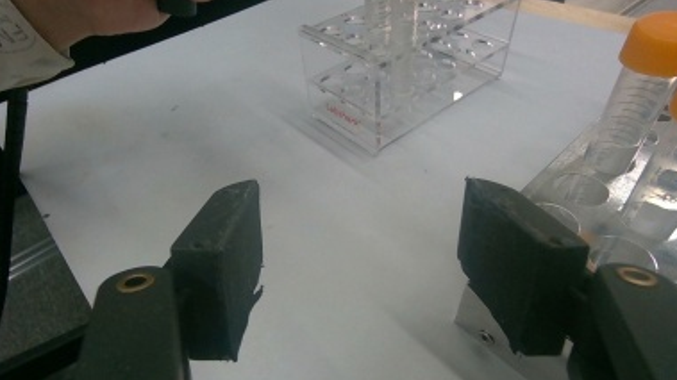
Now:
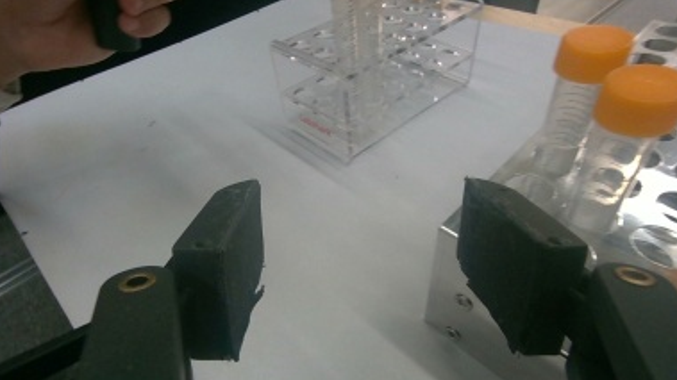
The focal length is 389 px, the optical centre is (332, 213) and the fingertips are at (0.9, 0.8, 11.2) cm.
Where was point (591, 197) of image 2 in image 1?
[652, 200]
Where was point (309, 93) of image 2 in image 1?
[337, 81]
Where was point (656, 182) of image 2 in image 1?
out of view
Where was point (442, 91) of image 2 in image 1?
[473, 83]
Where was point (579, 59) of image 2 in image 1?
[653, 49]
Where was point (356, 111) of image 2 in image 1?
[385, 101]
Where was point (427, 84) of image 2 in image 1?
[459, 75]
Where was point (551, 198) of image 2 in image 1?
[604, 201]
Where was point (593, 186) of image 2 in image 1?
[657, 189]
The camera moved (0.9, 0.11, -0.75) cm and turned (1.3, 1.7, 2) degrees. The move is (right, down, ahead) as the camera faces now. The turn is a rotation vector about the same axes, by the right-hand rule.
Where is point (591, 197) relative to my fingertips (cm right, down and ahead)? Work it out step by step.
Same point in image 1: (652, 200)
Lens distortion: small
With the camera's turn undone = (652, 200) rotated by (-1.3, -1.7, -2) degrees = (632, 198)
Disparity in x = 632 - 591 = 41 px
Pixels from centre = 632 - 332 = 300 px
Depth = (focal length * move right - pixels from centre * move ahead) / disparity = (389 * 0.9 - 300 * (-0.75)) / 41 = (350.1 - (-225)) / 41 = 575.1 / 41 = 14.0 cm
Right of the camera = (x - centre x) * depth / focal length = (591 - 332) * 14.0 / 389 = 9.3 cm
Down from the camera = (y - centre y) * depth / focal length = (197 - 213) * 14.0 / 389 = -0.6 cm
From the fingertips = (right, down, depth) - fingertips = (9.3, -0.6, 14.0) - (0.9, 0.8, 11.2) = (8.4, -1.4, 2.8) cm
Between the fingers? no
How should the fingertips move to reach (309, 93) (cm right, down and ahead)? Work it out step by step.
Same point in image 1: (337, 81)
Lens distortion: small
With the camera's turn undone = (337, 81) rotated by (-1.3, -1.7, -2) degrees = (321, 91)
Disparity in x = 321 - 309 = 12 px
Pixels from centre = 321 - 332 = -11 px
Depth = (focal length * move right - pixels from centre * move ahead) / disparity = (389 * 0.9 - (-11) * (-0.75)) / 12 = (350.1 - 8.25) / 12 = 341.85 / 12 = 28.5 cm
Right of the camera = (x - centre x) * depth / focal length = (309 - 332) * 28.5 / 389 = -1.7 cm
Down from the camera = (y - centre y) * depth / focal length = (93 - 213) * 28.5 / 389 = -8.8 cm
From the fingertips = (right, down, depth) - fingertips = (-1.7, -8.8, 28.5) - (0.9, 0.8, 11.2) = (-2.6, -9.6, 17.3) cm
Between the fingers? no
